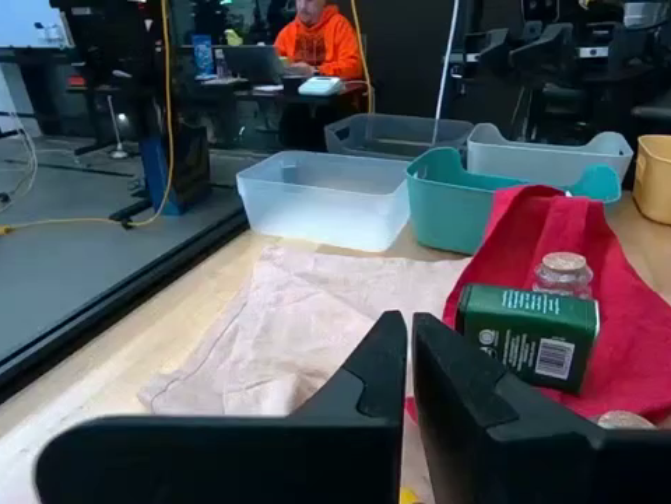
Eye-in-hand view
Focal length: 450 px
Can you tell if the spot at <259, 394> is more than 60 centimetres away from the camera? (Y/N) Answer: N.
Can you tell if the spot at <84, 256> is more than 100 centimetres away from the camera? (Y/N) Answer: Y.
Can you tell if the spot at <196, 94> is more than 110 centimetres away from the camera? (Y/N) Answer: Y.
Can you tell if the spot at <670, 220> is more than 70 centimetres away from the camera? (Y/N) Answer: N.
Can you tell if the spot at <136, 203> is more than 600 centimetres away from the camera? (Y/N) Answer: N.
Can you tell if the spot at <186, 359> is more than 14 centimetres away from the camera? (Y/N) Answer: Y.
